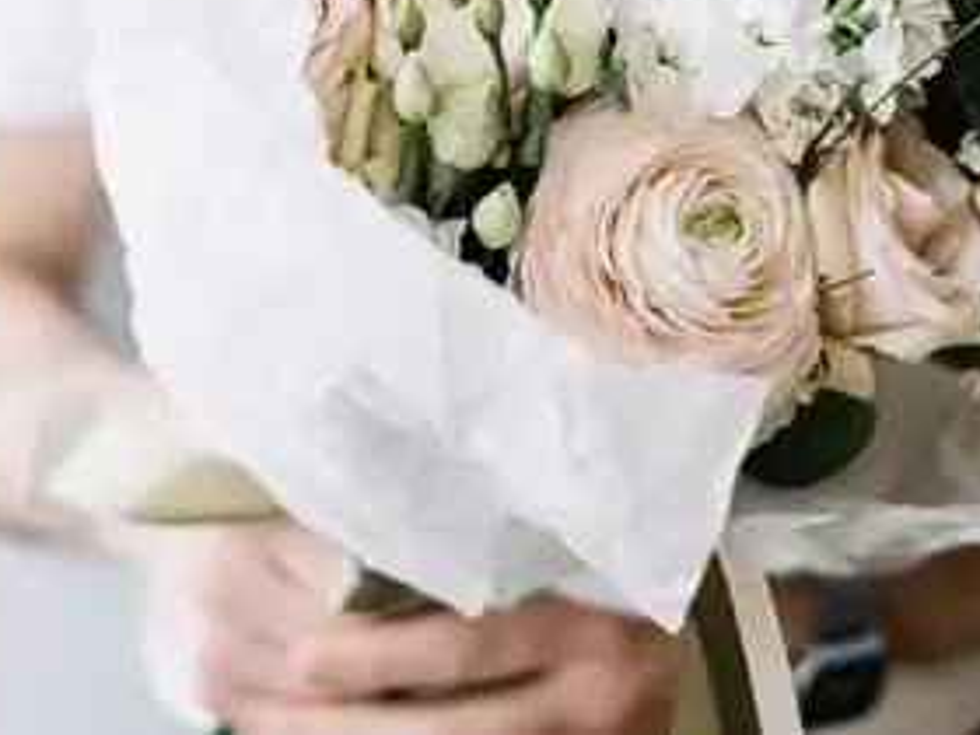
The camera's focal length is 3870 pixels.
From the camera, how far is the pale pink ranunculus at (673, 246)? (in mm) Roughly is fine. Don't use digits. Answer: One thousand four millimetres.
Let me know the depth of the white tissue paper wrapping. (in mm) Roughly is fine. Don't use digits. Answer: Nine hundred eighty-eight millimetres.
I'm wondering how far the pale pink ranunculus at (673, 246) is from the white tissue paper wrapping at (446, 344). (in mm) Roughly is fine. Don't use digits. Answer: Sixty-five millimetres.
